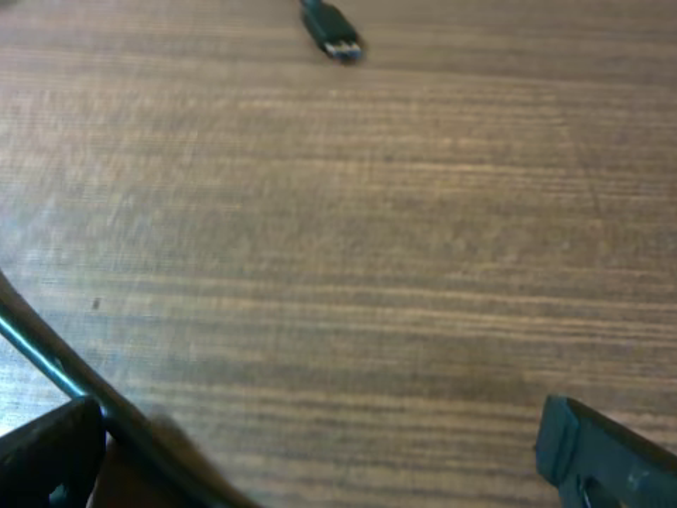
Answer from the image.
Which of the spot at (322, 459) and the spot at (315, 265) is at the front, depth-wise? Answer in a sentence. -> Weighing the spot at (322, 459) against the spot at (315, 265) for camera distance, the nearer is the spot at (322, 459).
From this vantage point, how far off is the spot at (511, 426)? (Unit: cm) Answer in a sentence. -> From the lens, the spot at (511, 426) is about 10.1 cm away.
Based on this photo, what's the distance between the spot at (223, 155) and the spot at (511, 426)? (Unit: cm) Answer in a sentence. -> The distance separating the spot at (223, 155) and the spot at (511, 426) is roughly 10.9 cm.
